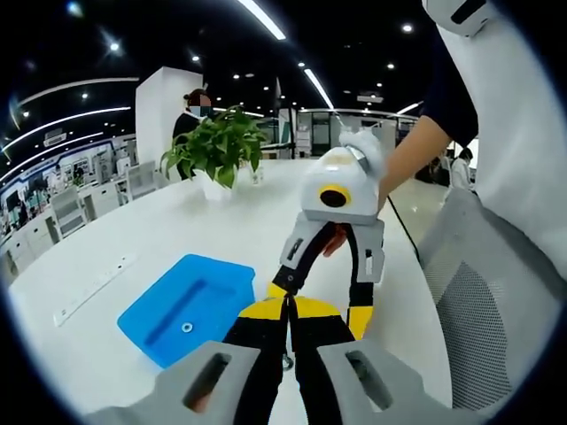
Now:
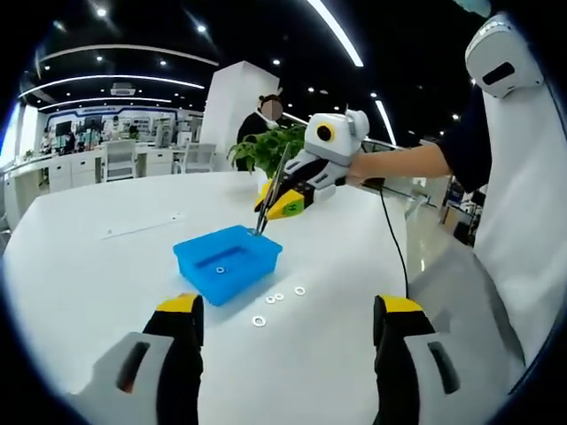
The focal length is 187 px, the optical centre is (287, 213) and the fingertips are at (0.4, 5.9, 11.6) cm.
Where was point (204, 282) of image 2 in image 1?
[169, 355]
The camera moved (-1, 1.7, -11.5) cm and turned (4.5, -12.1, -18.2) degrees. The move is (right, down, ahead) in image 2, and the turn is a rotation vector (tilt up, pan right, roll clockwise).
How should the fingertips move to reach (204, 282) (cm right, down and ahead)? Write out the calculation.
Match in image 1: (169, 355)
Lens distortion: too large to triangulate
Estimated depth ≈ 22.6 cm
Right of the camera ≈ -11.4 cm
Down from the camera ≈ 9.4 cm
Offset = (right, down, depth) - fingertips = (-11.4, 9.4, 22.6) - (0.4, 5.9, 11.6) = (-11.8, 3.5, 11.0) cm
Between the fingers? no
